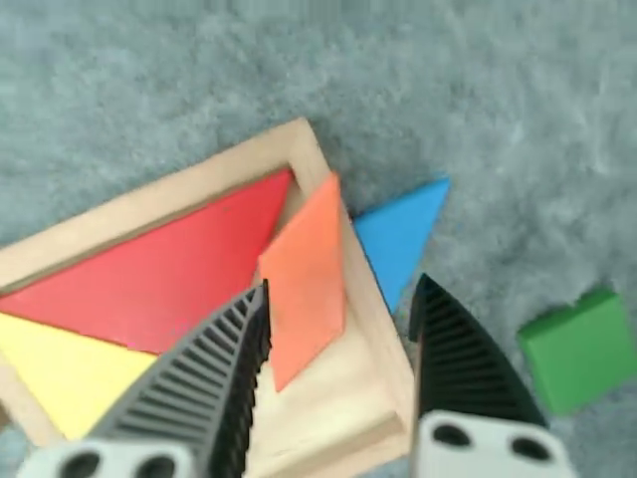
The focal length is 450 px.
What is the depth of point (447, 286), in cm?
14.8
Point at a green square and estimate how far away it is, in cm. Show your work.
Pixel: (576, 349)
Edges: (531, 375), (630, 328)
Size in the image = √((630 - 531)² + (375 - 328)²) = 110 px
Physical size ≈ 3.5 cm
Distance from the camera = focal length · physical size / size in the image = 450 · 3.5 / 110 = 14.3 cm
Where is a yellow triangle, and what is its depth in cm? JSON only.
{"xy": [70, 373], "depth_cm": 13.9}
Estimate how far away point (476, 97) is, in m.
0.129
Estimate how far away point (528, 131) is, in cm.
13.4
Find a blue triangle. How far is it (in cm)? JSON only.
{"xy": [398, 235], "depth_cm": 13.6}
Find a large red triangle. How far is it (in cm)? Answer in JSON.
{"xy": [159, 274], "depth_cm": 13.0}
